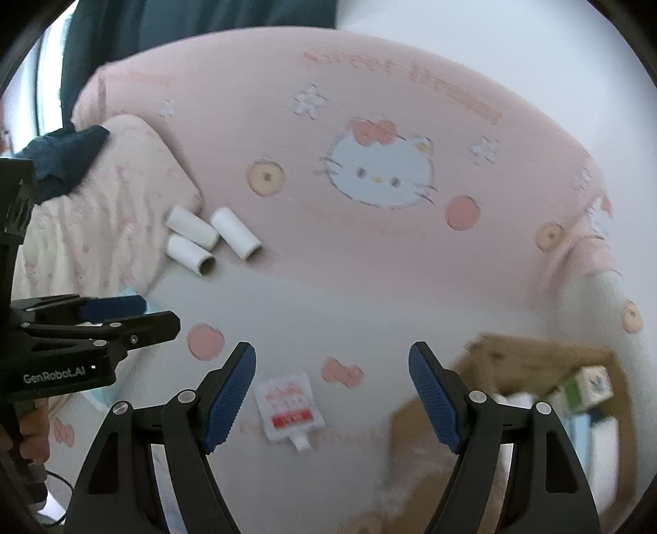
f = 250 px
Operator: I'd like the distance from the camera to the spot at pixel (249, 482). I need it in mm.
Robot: 193 mm
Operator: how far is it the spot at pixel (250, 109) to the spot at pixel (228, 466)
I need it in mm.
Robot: 543 mm
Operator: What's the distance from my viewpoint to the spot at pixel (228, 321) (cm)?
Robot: 32.3 cm
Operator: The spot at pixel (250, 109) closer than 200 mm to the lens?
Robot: No
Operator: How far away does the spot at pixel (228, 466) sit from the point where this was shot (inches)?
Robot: 7.9 in
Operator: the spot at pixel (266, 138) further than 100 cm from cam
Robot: No
